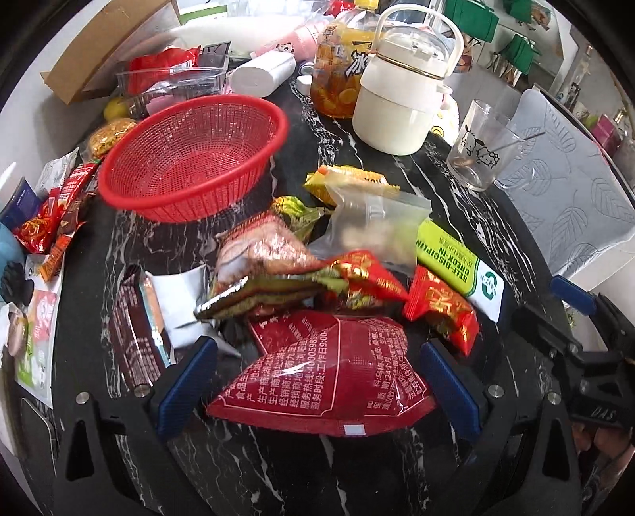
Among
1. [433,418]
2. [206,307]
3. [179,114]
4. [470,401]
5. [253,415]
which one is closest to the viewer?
[470,401]

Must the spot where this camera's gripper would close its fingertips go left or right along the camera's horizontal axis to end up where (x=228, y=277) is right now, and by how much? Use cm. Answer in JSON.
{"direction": "left", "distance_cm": 4.5}

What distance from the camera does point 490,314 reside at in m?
0.178

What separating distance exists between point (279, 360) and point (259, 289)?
3.7 cm

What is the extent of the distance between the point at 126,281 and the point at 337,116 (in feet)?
1.075

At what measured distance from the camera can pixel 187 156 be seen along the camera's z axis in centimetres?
23.2

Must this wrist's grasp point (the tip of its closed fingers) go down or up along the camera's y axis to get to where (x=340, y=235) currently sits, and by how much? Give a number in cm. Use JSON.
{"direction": "up", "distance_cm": 5.7}

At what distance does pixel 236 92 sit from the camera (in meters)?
0.315

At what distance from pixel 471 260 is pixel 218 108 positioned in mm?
311

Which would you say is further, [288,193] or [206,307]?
[288,193]

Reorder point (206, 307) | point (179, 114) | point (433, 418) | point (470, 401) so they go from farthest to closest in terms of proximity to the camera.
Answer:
point (179, 114)
point (433, 418)
point (206, 307)
point (470, 401)

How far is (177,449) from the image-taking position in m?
0.109

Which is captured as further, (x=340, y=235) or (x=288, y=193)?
(x=288, y=193)

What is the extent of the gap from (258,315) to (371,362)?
67 millimetres

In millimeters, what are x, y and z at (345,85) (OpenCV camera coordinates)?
(38, -238, 250)

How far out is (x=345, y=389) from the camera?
0.095 meters

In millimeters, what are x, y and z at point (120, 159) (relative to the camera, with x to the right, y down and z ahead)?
(-197, -109, 166)

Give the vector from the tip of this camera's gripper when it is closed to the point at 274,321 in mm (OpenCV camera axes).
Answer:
(-23, -5, 4)

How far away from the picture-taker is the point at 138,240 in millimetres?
177

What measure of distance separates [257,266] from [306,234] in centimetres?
5.8

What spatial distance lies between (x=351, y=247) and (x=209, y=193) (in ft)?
0.337

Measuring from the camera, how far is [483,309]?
179mm

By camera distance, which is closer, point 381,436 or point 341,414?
point 341,414

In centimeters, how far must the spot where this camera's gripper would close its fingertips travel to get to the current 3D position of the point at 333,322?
1.1

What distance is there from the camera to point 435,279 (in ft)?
0.589

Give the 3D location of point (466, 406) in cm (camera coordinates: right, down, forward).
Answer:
(5.1, 4.7, 6.2)

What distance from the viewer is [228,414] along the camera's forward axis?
9.1 cm
